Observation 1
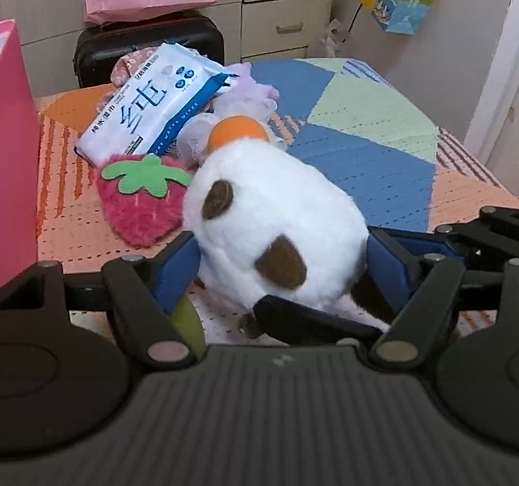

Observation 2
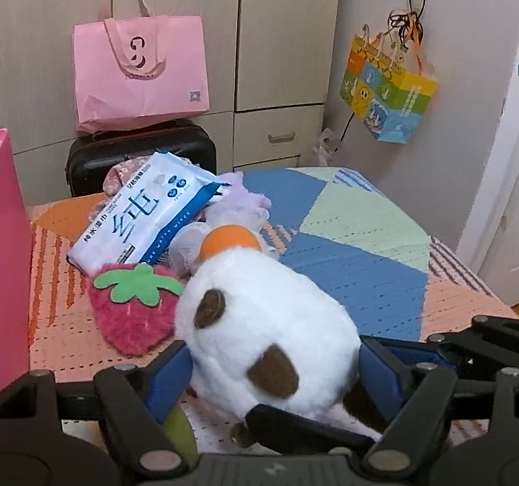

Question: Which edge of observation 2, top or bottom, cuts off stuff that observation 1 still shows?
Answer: bottom

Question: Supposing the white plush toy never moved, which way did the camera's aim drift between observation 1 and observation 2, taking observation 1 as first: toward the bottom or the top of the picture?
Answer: the top

